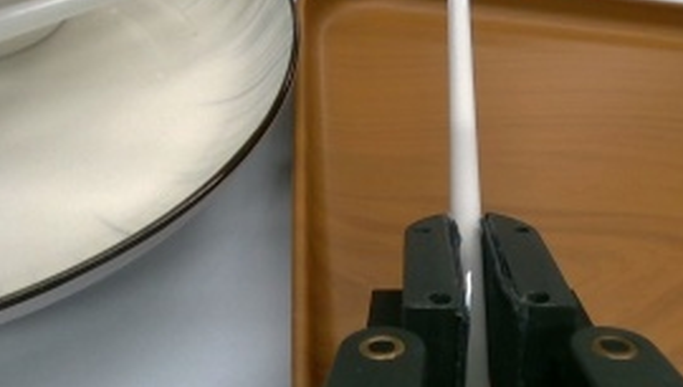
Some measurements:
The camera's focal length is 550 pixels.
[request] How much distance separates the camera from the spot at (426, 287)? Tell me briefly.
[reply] 78 mm from the camera.
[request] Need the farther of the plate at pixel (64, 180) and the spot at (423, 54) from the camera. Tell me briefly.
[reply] My answer is the spot at (423, 54).
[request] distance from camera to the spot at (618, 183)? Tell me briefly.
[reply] That's 164 mm.
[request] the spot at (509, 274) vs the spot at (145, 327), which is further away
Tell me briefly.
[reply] It's the spot at (145, 327).
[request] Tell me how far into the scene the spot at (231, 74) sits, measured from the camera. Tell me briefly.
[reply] Roughly 162 mm from the viewpoint.
